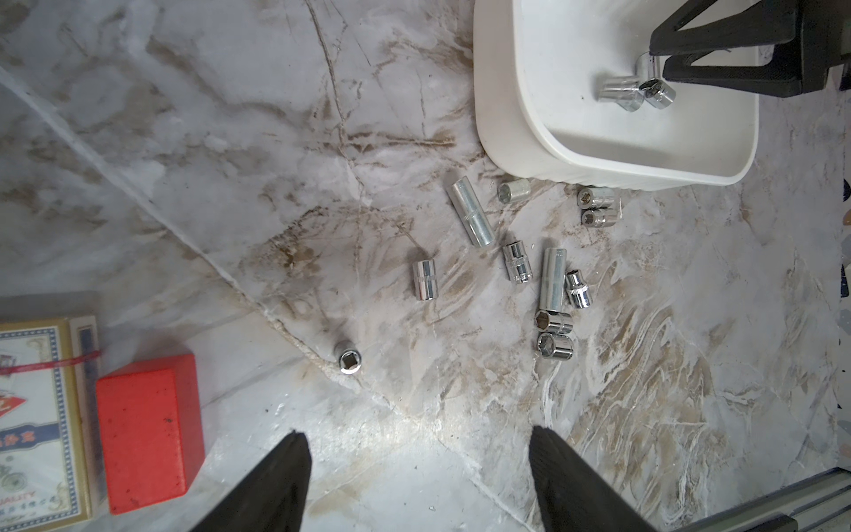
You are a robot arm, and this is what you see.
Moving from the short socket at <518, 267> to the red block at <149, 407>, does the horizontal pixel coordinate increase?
No

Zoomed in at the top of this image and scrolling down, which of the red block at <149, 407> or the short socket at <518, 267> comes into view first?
The short socket

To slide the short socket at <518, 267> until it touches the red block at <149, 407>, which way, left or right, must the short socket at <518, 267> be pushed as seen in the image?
Left

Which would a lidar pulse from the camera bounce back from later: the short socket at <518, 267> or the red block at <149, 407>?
The short socket

